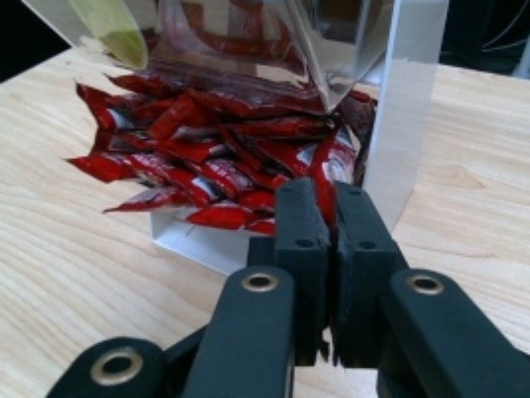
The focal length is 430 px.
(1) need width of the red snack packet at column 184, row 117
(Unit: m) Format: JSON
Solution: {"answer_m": 0.021}
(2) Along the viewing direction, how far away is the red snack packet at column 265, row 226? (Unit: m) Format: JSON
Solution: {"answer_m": 0.171}
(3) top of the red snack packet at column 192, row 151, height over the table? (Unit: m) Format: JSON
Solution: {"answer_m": 0.108}
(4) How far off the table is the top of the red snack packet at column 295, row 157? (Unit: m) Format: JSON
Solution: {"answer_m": 0.110}
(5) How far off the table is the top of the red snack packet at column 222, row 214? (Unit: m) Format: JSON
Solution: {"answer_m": 0.095}
